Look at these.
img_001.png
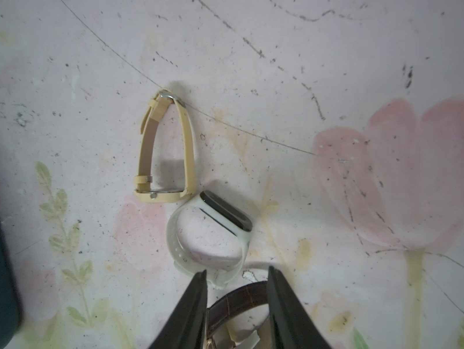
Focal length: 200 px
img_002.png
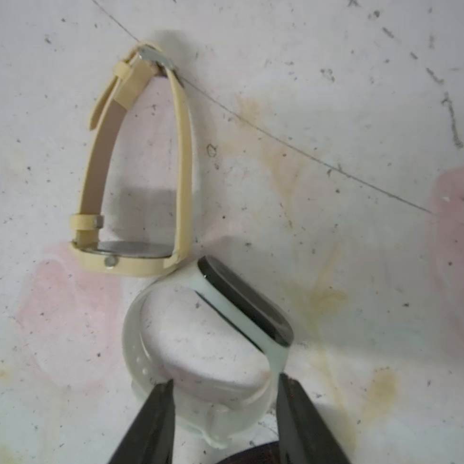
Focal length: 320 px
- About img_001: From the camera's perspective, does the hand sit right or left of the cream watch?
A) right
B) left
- A) right
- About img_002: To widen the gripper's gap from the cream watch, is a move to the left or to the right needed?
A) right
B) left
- A) right
